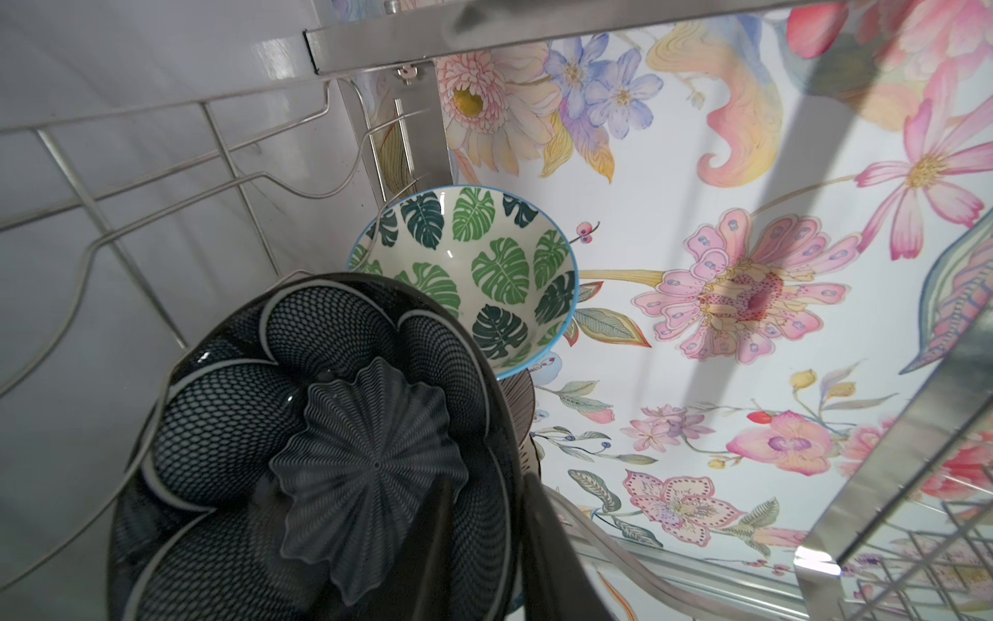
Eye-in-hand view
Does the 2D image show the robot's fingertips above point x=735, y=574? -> yes
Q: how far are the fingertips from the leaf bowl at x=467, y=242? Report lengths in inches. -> 5.8 in
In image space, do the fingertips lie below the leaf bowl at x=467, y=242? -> yes
